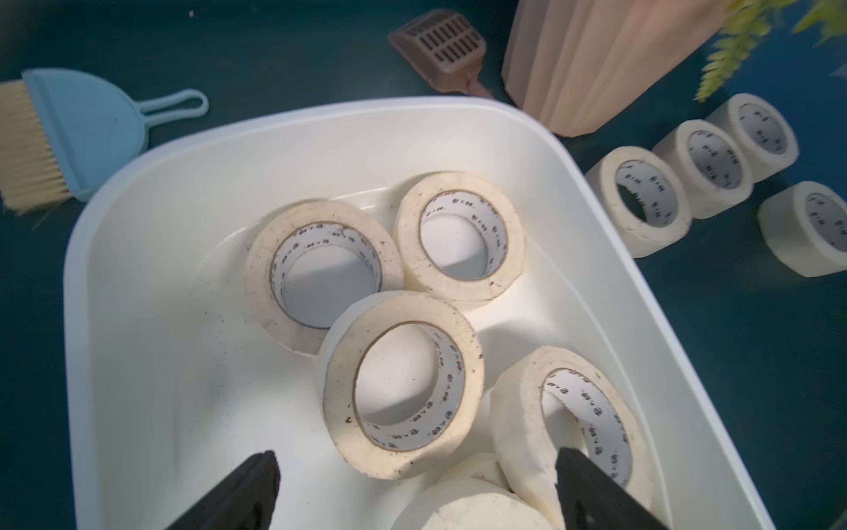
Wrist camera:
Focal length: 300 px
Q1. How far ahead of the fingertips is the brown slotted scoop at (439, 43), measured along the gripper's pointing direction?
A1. Roughly 33.2 centimeters.

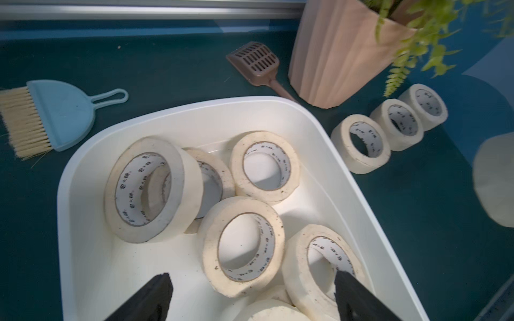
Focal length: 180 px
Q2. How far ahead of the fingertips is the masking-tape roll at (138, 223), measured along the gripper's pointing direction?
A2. Roughly 8.9 centimeters.

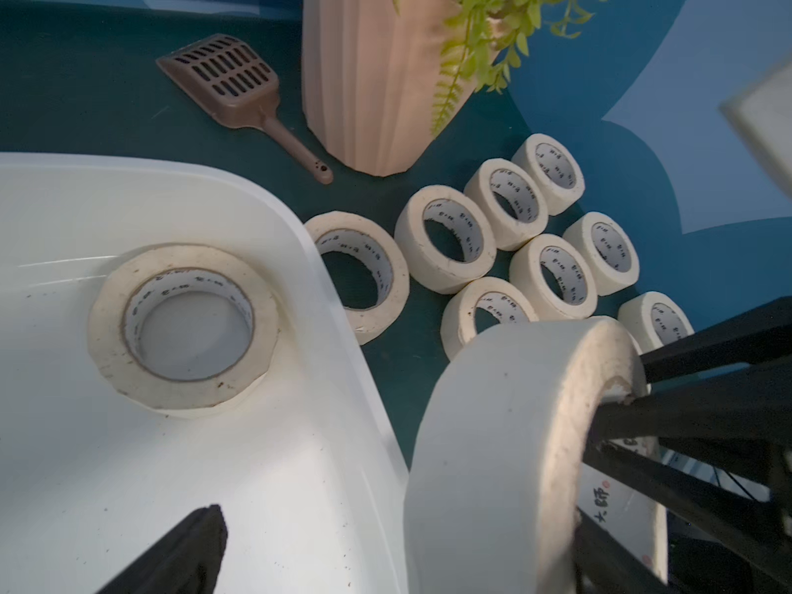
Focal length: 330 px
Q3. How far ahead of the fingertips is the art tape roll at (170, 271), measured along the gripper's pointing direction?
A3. Roughly 15.4 centimeters.

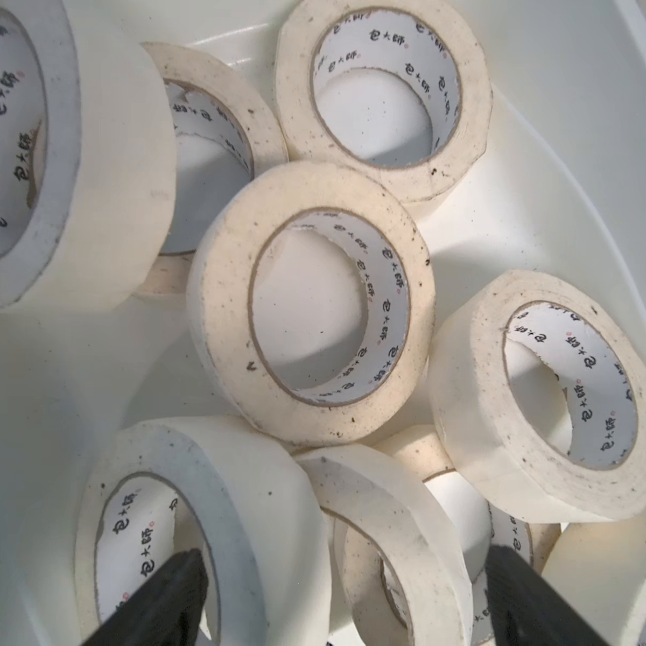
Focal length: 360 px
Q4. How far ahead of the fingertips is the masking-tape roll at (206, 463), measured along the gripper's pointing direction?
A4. Roughly 2.5 centimeters.

